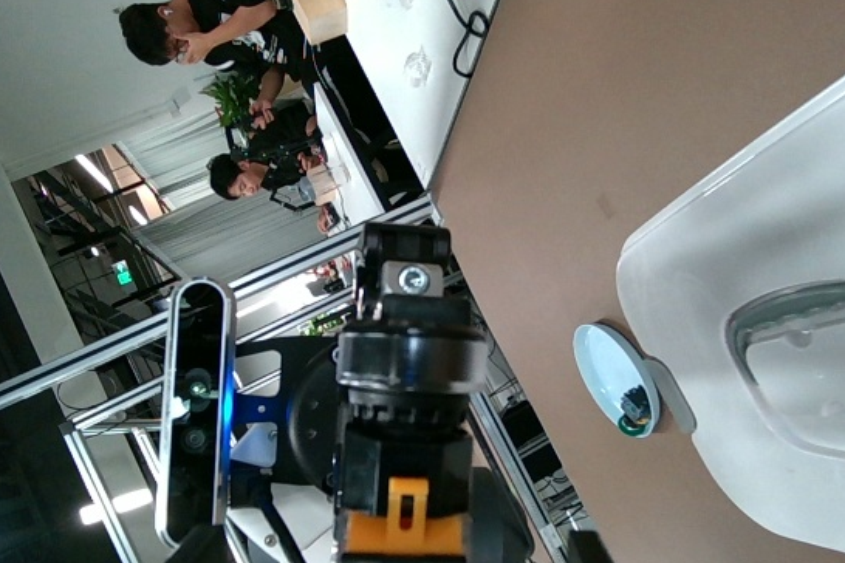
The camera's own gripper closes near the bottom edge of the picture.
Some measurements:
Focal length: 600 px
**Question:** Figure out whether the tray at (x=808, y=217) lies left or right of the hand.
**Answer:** right

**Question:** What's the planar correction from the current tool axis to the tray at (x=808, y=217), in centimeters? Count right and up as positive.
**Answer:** [17.8, 9.7]

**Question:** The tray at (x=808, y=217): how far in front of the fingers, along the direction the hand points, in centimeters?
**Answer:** 11.6

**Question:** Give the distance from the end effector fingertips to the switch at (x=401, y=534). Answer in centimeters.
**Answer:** 4.0

